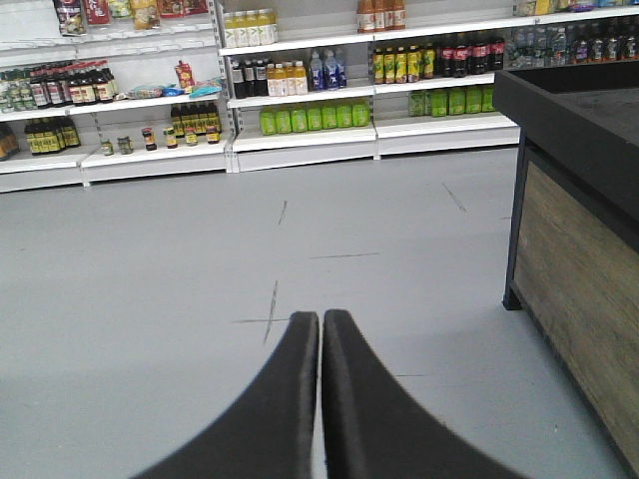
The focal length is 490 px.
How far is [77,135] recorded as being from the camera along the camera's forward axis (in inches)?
132.20

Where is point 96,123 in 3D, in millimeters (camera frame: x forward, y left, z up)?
(3334, 1480, 679)

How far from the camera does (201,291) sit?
6.173ft

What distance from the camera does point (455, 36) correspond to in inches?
116.97

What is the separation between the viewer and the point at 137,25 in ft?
10.013

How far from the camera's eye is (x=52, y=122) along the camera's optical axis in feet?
10.578

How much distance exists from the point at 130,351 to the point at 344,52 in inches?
91.31

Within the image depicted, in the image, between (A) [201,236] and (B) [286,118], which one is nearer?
(A) [201,236]

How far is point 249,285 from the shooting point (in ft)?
6.189

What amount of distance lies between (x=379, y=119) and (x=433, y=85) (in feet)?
1.566

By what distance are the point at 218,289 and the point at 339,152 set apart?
1.447 m

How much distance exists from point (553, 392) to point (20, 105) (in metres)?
3.226

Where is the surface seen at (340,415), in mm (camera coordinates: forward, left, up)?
(79, -4, -30)

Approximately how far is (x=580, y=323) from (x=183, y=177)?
2.494 m

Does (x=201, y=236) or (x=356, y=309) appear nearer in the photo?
(x=356, y=309)

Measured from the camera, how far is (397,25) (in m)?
2.948

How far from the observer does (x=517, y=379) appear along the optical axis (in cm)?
133.7

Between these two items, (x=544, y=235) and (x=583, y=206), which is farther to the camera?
(x=544, y=235)

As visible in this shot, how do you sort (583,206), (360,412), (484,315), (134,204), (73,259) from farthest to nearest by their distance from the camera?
(134,204)
(73,259)
(484,315)
(583,206)
(360,412)

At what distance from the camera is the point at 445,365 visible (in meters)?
1.408

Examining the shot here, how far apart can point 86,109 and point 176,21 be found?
76.5cm

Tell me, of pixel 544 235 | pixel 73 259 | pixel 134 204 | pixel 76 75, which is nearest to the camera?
pixel 544 235

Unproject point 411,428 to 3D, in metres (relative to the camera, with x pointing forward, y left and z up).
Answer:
(0.070, -0.013, -0.029)
